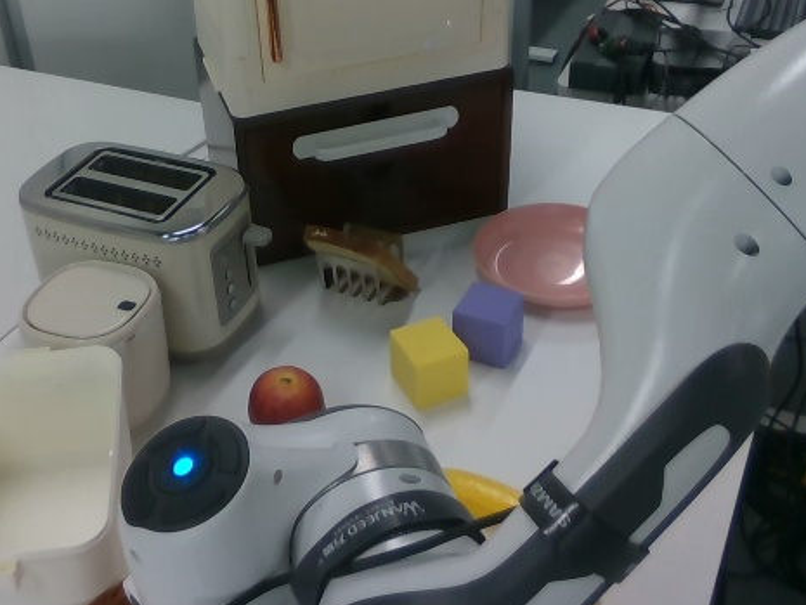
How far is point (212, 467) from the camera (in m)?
0.521
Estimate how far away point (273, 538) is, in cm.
53.2
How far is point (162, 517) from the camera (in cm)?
51.0
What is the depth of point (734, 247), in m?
0.474
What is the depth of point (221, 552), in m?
0.509
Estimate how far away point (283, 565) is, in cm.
54.7
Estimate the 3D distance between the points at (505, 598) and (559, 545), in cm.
3.4
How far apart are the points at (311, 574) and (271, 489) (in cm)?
4.9
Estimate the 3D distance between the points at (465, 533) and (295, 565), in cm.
9.4
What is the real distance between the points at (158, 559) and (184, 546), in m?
0.017
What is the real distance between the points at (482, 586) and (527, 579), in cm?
2.0
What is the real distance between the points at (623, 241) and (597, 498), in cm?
11.9
